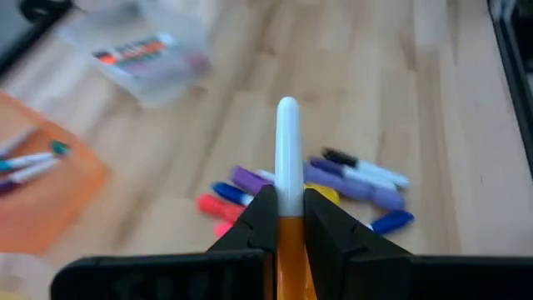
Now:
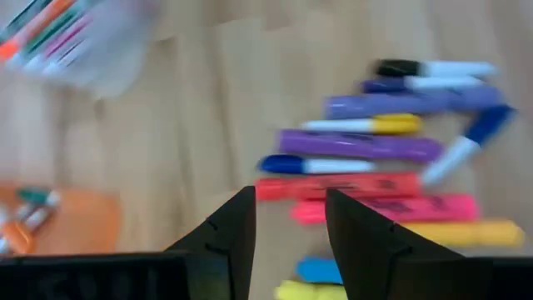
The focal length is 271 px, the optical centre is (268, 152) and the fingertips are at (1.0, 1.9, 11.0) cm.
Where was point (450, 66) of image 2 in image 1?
[376, 168]
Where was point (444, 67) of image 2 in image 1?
[371, 168]
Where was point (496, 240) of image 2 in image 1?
out of view
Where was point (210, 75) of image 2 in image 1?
[215, 118]
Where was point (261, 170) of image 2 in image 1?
[212, 189]
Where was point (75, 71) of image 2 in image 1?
[135, 84]
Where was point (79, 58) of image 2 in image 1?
[142, 77]
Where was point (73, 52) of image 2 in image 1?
[141, 72]
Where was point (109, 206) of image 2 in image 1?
[101, 173]
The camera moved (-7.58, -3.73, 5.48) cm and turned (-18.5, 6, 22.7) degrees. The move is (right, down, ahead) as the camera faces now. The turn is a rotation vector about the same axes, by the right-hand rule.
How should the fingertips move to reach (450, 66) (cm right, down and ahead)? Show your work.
Same point in image 1: (376, 168)
Lens distortion: small
With the camera's turn undone = (376, 168) rotated by (18.5, -6, -22.7) degrees = (330, 43)
Shift in x = 330 - 450 = -120 px
Pixels from centre = 330 - 268 = 62 px
Depth = (focal length × move right - pixels from centre × move ahead) / shift = (271 × (-7.58) - 62 × 5.48) / (-120) = (-2054.18 - 339.76) / (-120) = -2393.94 / (-120) = 19.9 cm
Right of the camera ≈ 13.5 cm
Down from the camera ≈ -6.4 cm
Offset = (right, down, depth) - fingertips = (13.5, -6.4, 19.9) - (1.0, 1.9, 11.0) = (12.5, -8.3, 8.9) cm
Is that point where the fingertips would close? no
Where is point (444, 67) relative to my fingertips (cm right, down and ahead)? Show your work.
Same point in image 1: (371, 168)
Lens distortion: small
With the camera's turn undone = (371, 168) rotated by (18.5, -6, -22.7) degrees = (326, 45)
Shift in x = 326 - 444 = -118 px
Pixels from centre = 326 - 268 = 58 px
Depth = (focal length × move right - pixels from centre × move ahead) / shift = (271 × (-7.58) - 58 × 5.48) / (-118) = (-2054.18 - 317.84) / (-118) = -2372.02 / (-118) = 20.1 cm
Right of the camera ≈ 13.2 cm
Down from the camera ≈ -6.4 cm
Offset = (right, down, depth) - fingertips = (13.2, -6.4, 20.1) - (1.0, 1.9, 11.0) = (12.2, -8.3, 9.1) cm
Is that point where the fingertips would close? no
